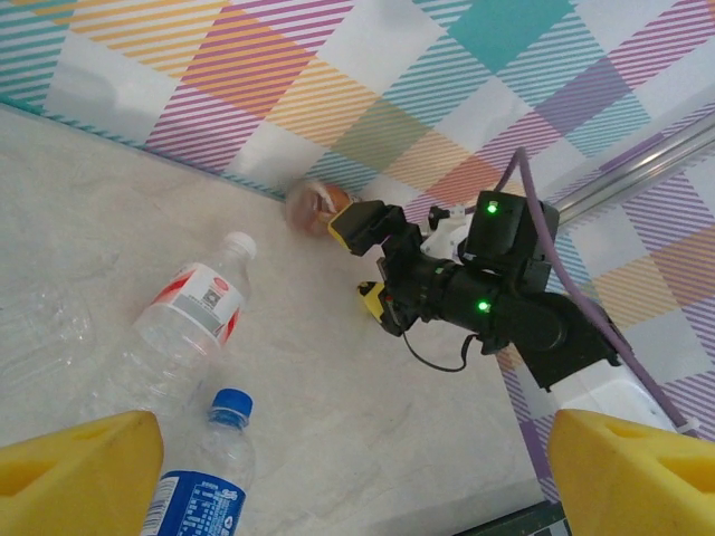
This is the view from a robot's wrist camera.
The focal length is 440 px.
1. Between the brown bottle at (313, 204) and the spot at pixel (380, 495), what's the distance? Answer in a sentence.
In the real scene, the brown bottle at (313, 204) and the spot at pixel (380, 495) are separated by 12.4 inches, point to point.
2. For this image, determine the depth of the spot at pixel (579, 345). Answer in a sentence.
The spot at pixel (579, 345) lies at roughly 12.3 inches from the camera.
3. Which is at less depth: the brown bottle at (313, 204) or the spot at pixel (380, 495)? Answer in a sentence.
Between the brown bottle at (313, 204) and the spot at pixel (380, 495), the one more in the foreground is the spot at pixel (380, 495).
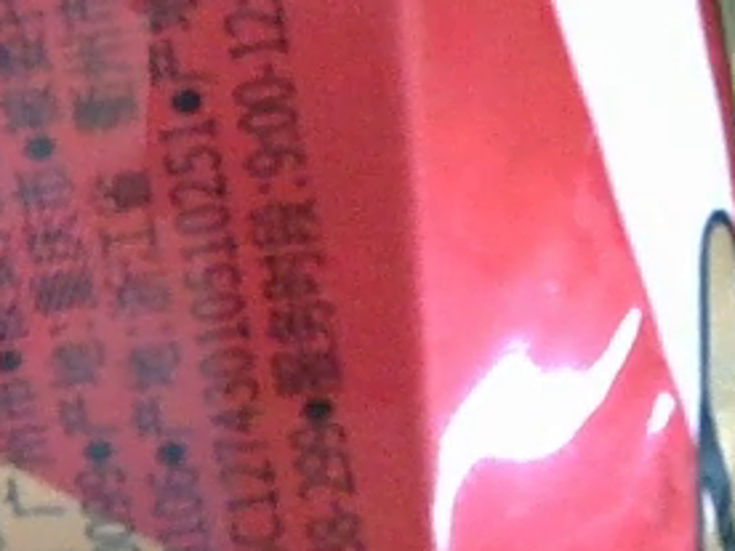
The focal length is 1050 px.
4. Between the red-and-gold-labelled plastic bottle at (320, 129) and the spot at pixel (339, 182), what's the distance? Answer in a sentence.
In the real scene, the red-and-gold-labelled plastic bottle at (320, 129) and the spot at pixel (339, 182) are separated by 0.1 inches, point to point.
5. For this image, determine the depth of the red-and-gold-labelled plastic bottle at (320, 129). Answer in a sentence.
The red-and-gold-labelled plastic bottle at (320, 129) lies at roughly 1.9 inches from the camera.
